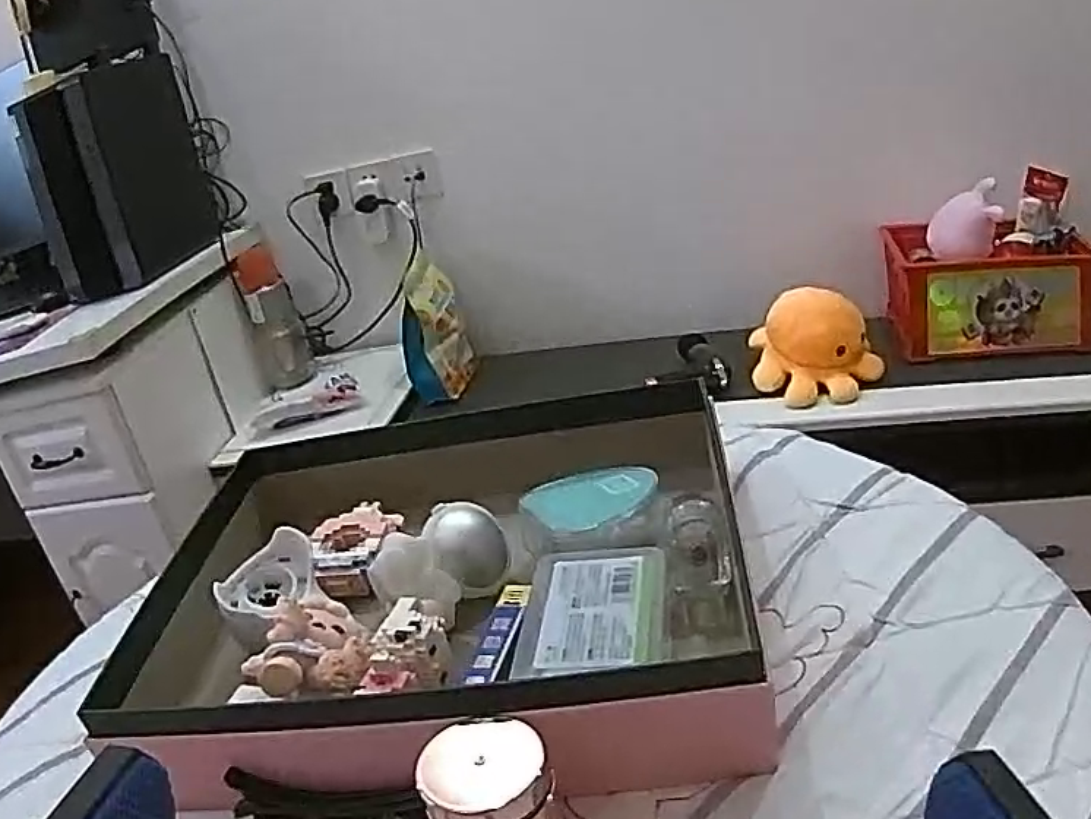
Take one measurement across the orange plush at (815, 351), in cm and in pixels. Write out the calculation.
Physical size ≈ 14.9 cm
Edges: (807, 287), (820, 391)
Apparent size = √((820 - 807)² + (391 - 287)²) = 105 px
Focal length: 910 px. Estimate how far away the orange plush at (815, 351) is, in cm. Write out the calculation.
Depth = focal length × physical size / apparent size = 910 × 14.9 / 105 = 129.1 cm
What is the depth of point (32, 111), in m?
1.15
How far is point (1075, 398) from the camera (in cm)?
109.2
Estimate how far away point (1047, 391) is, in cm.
112.5
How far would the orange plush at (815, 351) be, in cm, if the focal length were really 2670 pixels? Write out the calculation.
Depth = focal length × physical size / apparent size = 2670 × 14.9 / 105 = 378.9 cm
